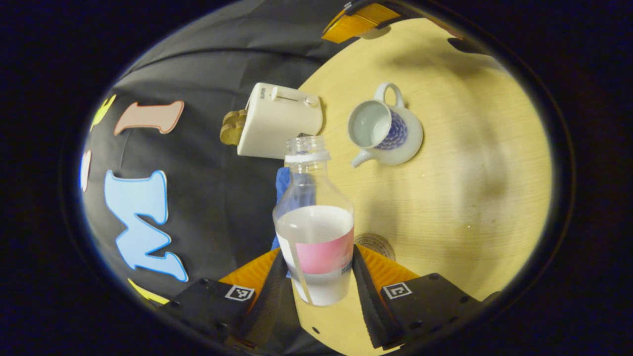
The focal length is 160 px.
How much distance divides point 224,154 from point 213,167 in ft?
0.181

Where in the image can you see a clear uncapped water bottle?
(314,217)

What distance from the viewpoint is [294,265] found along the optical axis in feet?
0.321

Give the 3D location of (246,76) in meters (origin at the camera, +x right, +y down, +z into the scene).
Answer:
(-0.225, -0.380, 0.357)

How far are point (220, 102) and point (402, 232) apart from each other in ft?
1.855

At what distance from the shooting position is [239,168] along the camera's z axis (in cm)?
41.2

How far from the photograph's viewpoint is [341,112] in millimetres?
320

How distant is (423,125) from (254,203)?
0.454m

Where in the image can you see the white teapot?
[383, 128]

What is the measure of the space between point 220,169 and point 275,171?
0.171 meters

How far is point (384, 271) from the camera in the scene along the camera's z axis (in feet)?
0.273

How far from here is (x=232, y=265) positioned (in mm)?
366

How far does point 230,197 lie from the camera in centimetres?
39.4

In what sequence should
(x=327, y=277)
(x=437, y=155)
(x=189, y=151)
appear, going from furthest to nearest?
1. (x=189, y=151)
2. (x=437, y=155)
3. (x=327, y=277)

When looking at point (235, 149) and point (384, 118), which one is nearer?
point (384, 118)

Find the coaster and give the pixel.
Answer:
[378,244]

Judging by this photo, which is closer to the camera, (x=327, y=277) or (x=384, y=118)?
(x=327, y=277)

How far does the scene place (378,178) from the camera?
243 millimetres

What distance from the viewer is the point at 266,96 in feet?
0.849

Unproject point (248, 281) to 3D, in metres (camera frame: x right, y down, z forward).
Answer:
(-0.044, 0.072, 0.074)
